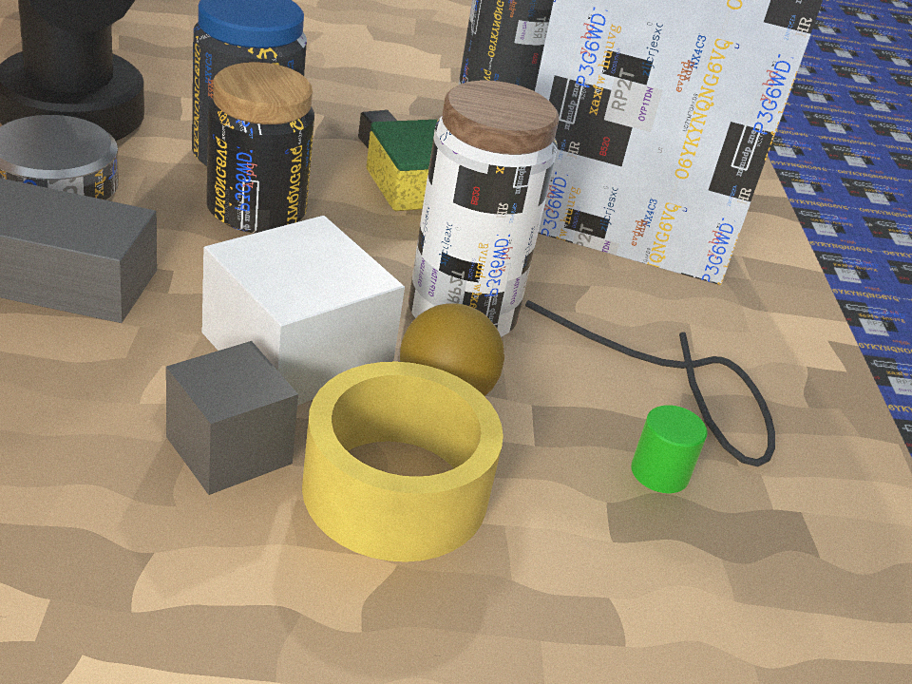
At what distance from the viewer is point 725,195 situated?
77.0cm

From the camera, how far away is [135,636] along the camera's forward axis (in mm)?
501

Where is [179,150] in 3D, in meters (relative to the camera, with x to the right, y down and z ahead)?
(-0.208, -0.144, 0.845)

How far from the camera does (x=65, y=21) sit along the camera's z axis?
0.77m

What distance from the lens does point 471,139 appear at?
2.050 feet

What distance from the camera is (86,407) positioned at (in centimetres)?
61.2

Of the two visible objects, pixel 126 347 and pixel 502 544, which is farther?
pixel 126 347

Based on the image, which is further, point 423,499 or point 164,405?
point 164,405

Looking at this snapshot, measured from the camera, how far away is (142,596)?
1.702 ft

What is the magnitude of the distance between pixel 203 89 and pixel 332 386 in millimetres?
308

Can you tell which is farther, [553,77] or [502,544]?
[553,77]

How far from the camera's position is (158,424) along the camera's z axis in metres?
0.61

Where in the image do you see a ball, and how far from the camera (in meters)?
[456,344], 0.618 meters

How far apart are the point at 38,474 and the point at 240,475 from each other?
100 millimetres

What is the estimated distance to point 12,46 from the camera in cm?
94.0

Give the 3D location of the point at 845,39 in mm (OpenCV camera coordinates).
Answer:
(1137, -884, 3290)

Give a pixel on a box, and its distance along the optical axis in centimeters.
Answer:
(301, 301), 61.1 centimeters

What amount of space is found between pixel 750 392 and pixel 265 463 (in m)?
0.31

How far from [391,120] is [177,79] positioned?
0.637ft
